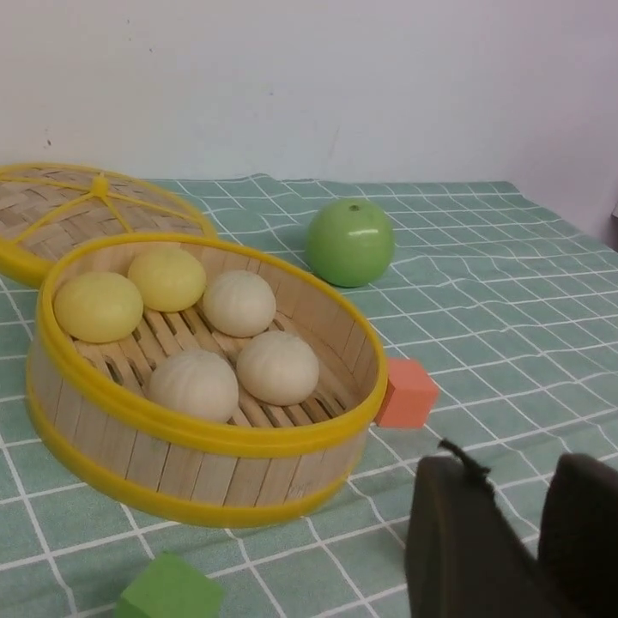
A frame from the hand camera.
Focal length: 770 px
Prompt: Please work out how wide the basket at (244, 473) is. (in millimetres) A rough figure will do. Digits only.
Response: 192

